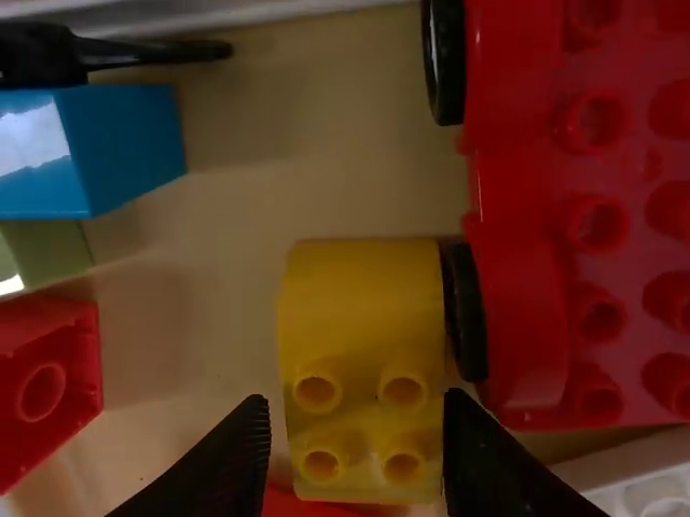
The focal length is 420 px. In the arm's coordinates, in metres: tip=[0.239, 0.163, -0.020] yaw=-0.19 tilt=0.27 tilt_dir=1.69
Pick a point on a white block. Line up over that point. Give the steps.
White block: at (647, 490)
Going straight down, the gripper lands at: (356, 415)
Offset right in the picture ≈ 0.064 m
Offset up in the picture ≈ -0.013 m
Picture right, in the arm's axes = (cos(yaw), sin(yaw)) = (cos(-0.19), sin(-0.19)) = (0.982, -0.189)
Picture up, in the arm's axes = (-sin(yaw), cos(yaw)) = (0.189, 0.982)
Move = offset right × picture right + offset up × picture up = 0.064 × (0.982, -0.189) + (-0.013) × (0.189, 0.982) = (0.060, -0.025) m
Target = tip + move = (0.239, 0.163) + (0.060, -0.025) = (0.299, 0.138) m
Distance to move = √(0.060² + (-0.025)²) = 0.065 m
Lined up already (within 0.02 m)? 0.065 ≥ 0.02, so no
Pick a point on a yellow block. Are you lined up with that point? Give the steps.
Yellow block: at (360, 324)
Going straight down, the gripper lands at: (356, 415)
Offset right in the picture ≈ 0.002 m
Offset up in the picture ≈ 0.026 m
Picture right, in the arm's axes = (cos(yaw), sin(yaw)) = (cos(-0.19), sin(-0.19)) = (0.982, -0.189)
Picture up, in the arm's axes = (-sin(yaw), cos(yaw)) = (0.189, 0.982)
Move = offset right × picture right + offset up × picture up = 0.002 × (0.982, -0.189) + 0.026 × (0.189, 0.982) = (0.007, 0.025) m
Target = tip + move = (0.239, 0.163) + (0.007, 0.025) = (0.246, 0.188) m
Distance to move = √(0.007² + 0.025²) = 0.026 m
Lined up (within 0.02 m)? 0.026 ≥ 0.02, so no
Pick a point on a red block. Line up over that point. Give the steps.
Red block: at (42, 389)
Going straight down, the gripper lands at: (356, 415)
Offset right in the picture ≈ -0.073 m
Offset up in the picture ≈ 0.004 m
Picture right, in the arm's axes = (cos(yaw), sin(yaw)) = (cos(-0.19), sin(-0.19)) = (0.982, -0.189)
Picture up, in the arm's axes = (-sin(yaw), cos(yaw)) = (0.189, 0.982)
Move = offset right × picture right + offset up × picture up = -0.073 × (0.982, -0.189) + 0.004 × (0.189, 0.982) = (-0.071, 0.018) m
Target = tip + move = (0.239, 0.163) + (-0.071, 0.018) = (0.168, 0.181) m
Distance to move = √((-0.071)² + 0.018²) = 0.073 m
Lined up already (within 0.02 m)? 0.073 ≥ 0.02, so no
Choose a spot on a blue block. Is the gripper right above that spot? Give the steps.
Blue block: at (123, 147)
Going straight down, the gripper lands at: (356, 415)
Offset right in the picture ≈ -0.040 m
Offset up in the picture ≈ 0.059 m
Picture right, in the arm's axes = (cos(yaw), sin(yaw)) = (cos(-0.19), sin(-0.19)) = (0.982, -0.189)
Picture up, in the arm's axes = (-sin(yaw), cos(yaw)) = (0.189, 0.982)
Move = offset right × picture right + offset up × picture up = -0.040 × (0.982, -0.189) + 0.059 × (0.189, 0.982) = (-0.028, 0.065) m
Target = tip + move = (0.239, 0.163) + (-0.028, 0.065) = (0.211, 0.228) m
Distance to move = √((-0.028)² + 0.065²) = 0.071 m
Lined up (within 0.02 m)? 0.071 ≥ 0.02, so no
